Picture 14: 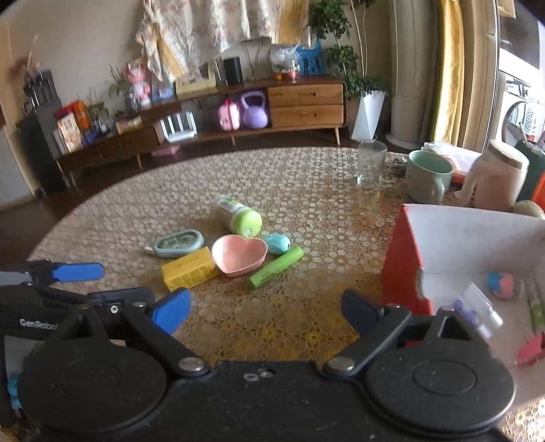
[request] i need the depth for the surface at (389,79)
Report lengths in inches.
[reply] 56.6
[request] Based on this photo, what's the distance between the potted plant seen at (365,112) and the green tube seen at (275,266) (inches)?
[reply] 63.3
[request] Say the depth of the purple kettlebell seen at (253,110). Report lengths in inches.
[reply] 61.4
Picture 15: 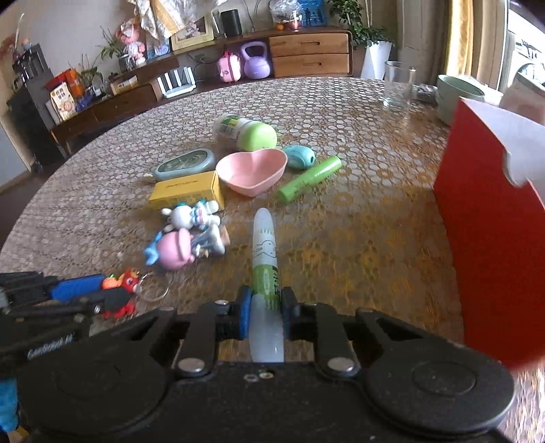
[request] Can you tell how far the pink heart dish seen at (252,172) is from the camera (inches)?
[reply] 11.0
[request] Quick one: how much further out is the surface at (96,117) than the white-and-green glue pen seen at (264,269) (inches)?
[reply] 54.7
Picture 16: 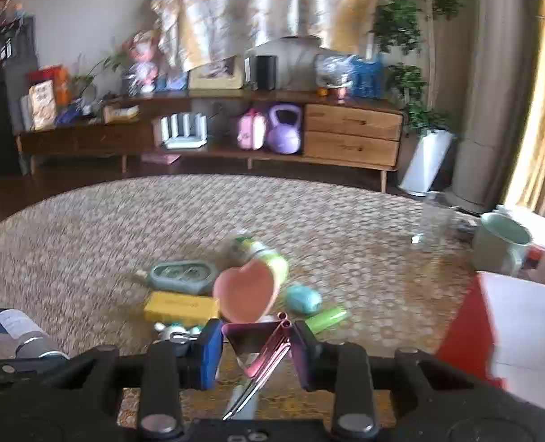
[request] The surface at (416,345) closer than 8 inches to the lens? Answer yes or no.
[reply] No.
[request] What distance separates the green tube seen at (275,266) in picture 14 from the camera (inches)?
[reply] 12.4
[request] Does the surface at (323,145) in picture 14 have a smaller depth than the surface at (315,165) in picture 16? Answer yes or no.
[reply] Yes.
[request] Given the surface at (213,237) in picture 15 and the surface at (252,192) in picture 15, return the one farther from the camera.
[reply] surface at (252,192) in picture 15
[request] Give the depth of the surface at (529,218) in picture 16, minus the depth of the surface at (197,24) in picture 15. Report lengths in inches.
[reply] -33.6
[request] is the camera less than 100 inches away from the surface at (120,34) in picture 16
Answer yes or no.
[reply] Yes.
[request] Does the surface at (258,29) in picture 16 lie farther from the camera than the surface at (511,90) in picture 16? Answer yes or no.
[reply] Yes.
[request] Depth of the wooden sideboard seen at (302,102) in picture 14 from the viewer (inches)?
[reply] 58.8
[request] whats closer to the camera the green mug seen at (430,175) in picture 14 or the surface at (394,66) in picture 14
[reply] green mug seen at (430,175) in picture 14
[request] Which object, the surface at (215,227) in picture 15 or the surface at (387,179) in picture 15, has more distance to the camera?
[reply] surface at (387,179) in picture 15
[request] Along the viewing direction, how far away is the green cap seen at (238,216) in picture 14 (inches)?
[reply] 13.9
